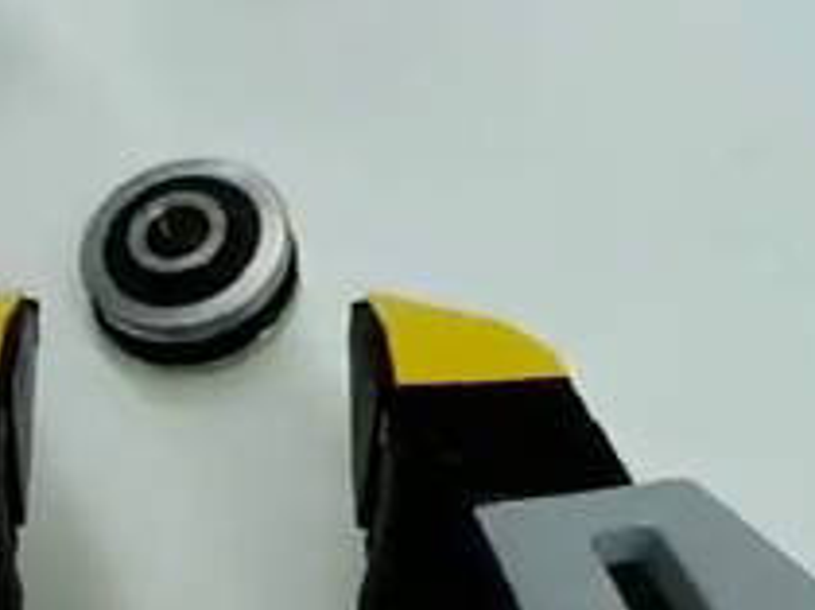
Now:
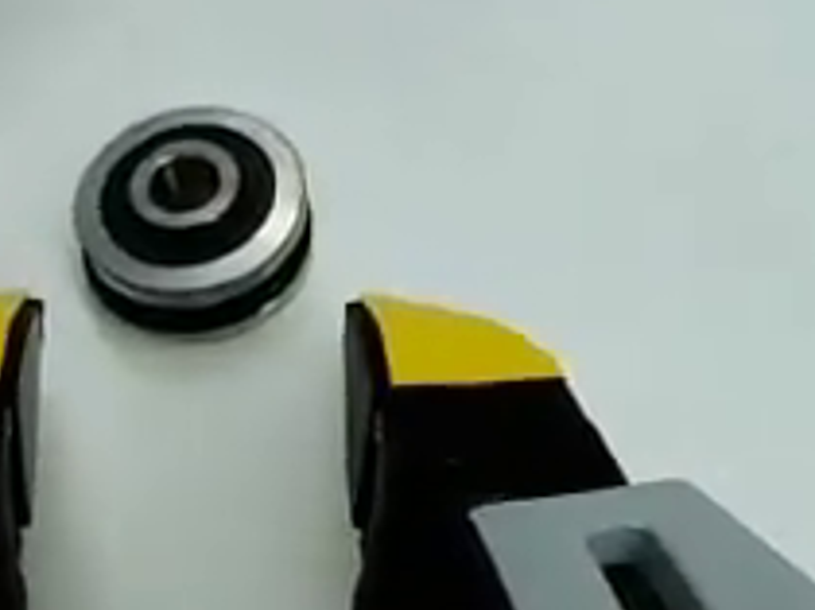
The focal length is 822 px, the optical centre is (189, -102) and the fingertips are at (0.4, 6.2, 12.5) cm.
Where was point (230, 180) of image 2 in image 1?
[219, 225]
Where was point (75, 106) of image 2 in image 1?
[71, 161]
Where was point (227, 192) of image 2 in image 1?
[216, 236]
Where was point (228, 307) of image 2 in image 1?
[223, 339]
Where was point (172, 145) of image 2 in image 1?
[165, 197]
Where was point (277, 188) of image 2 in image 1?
[263, 229]
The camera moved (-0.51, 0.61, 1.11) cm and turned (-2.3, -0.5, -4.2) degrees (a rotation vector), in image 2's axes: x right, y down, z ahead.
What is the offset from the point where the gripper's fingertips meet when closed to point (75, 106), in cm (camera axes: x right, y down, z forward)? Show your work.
In image 1: (71, 161)
Lens distortion: too large to triangulate
Estimated depth ≈ 18.5 cm
Right of the camera = (x − centre x) × depth ÷ focal length = (75 − 189) × 18.5 ÷ 822 = -2.6 cm
Down from the camera = (y − centre y) × depth ÷ focal length = (106 − (-102)) × 18.5 ÷ 822 = 4.7 cm
From the fingertips = (right, down, depth) − fingertips = (-2.6, 4.7, 18.5) − (0.4, 6.2, 12.5) = (-3.0, -1.5, 6.0) cm
Would closing now pinch that exact spot? no
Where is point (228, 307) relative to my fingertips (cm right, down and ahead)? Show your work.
In image 1: (223, 339)
Lens distortion: too large to triangulate
Estimated depth ≈ 12.7 cm
Right of the camera ≈ 0.7 cm
Down from the camera ≈ 6.9 cm
From the fingertips = (right, down, depth) − fingertips = (0.7, 6.9, 12.7) − (0.4, 6.2, 12.5) = (0.3, 0.7, 0.2) cm
Would closing now pinch that exact spot? yes
